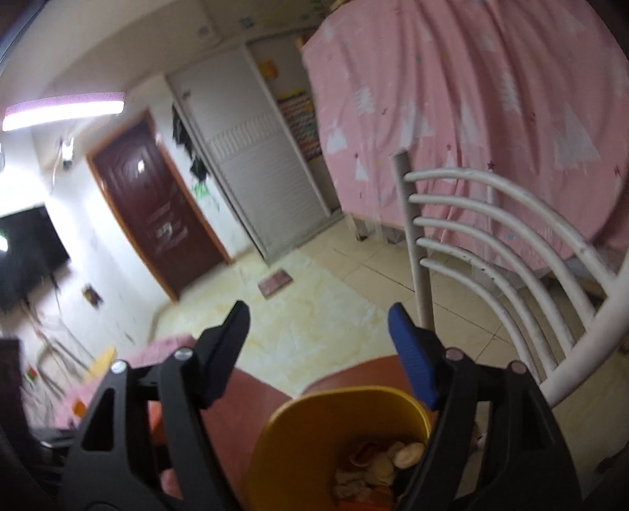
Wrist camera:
is the white wardrobe seen at (252, 177) more distant from the lens than the reddish-brown seat seen at (252, 397)
A. Yes B. No
-> A
Which is closer to where the photo was taken from, the surface at (379, 434) or the dark red door seen at (153, 204)?
A. the surface at (379, 434) B. the dark red door seen at (153, 204)
-> A
Please give distance of the metal chair seen at (493, 238) from the white wardrobe seen at (252, 177).
A. 3.08 meters B. 4.84 meters C. 1.96 meters D. 7.60 meters
-> C
By how much does the camera's distance to the surface at (234, 80) exceed its distance to the metal chair seen at (493, 238)?
A. 0.82 meters B. 0.48 meters C. 0.28 meters D. 1.42 meters
-> D
Camera distance of the surface at (173, 228)?
A. 4.08 meters B. 2.29 meters C. 7.25 meters D. 12.90 meters
-> B
How far does the camera sit from the surface at (308, 207)?
A. 2.22 meters B. 1.06 meters
-> A
